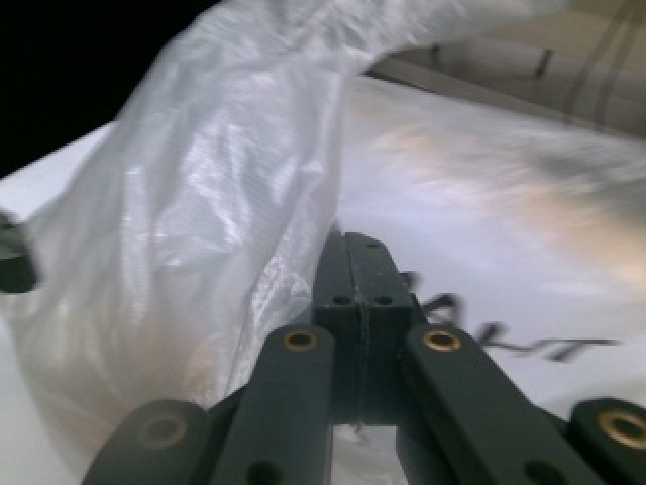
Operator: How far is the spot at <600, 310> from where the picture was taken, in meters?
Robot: Its depth is about 0.331m.
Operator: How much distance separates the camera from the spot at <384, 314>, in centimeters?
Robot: 8.1cm or so.
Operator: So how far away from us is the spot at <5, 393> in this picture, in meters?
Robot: 0.316m or so.
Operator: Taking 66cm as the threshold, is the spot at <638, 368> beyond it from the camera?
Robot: no
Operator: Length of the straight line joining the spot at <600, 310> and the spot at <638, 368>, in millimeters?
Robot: Best guess: 48mm.
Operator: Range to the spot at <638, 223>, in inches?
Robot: I'd estimate 15.3in.
